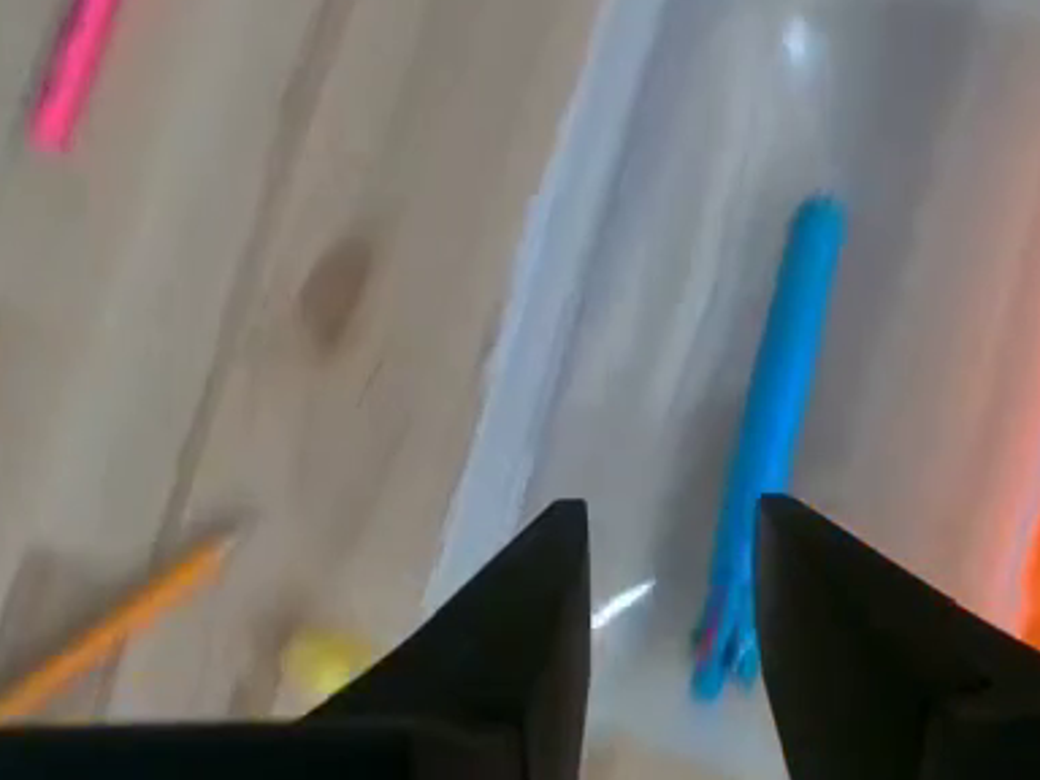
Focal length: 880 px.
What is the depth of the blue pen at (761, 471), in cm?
23.5
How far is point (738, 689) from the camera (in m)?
0.233
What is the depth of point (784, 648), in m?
0.087
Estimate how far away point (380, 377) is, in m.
0.252
